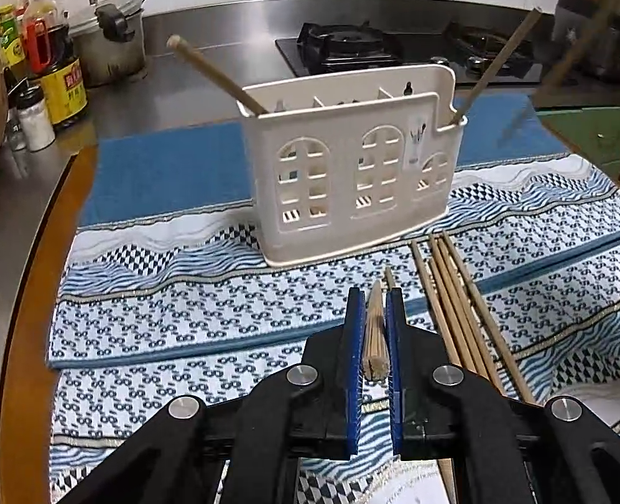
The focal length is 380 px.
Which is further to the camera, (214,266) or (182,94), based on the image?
(182,94)

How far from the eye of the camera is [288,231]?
315 millimetres

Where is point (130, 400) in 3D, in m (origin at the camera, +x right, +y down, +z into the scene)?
(-0.137, 0.113, 0.251)

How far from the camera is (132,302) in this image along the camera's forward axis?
12.28 inches

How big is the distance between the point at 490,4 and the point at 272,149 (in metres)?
1.25

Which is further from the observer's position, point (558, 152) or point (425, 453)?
point (558, 152)

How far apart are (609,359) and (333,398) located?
0.30 meters

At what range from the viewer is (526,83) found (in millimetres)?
752

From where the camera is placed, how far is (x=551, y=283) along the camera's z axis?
1.005 ft

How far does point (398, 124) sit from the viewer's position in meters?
0.27

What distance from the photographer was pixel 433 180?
33.4 centimetres

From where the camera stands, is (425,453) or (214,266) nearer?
(425,453)

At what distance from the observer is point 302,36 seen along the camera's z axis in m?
0.86

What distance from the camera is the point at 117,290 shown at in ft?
1.05

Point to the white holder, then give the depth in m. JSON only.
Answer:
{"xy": [354, 168], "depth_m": 0.287}

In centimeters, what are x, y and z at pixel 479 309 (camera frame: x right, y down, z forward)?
(13.6, 5.0, 29.1)

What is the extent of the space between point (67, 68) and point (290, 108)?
560 mm
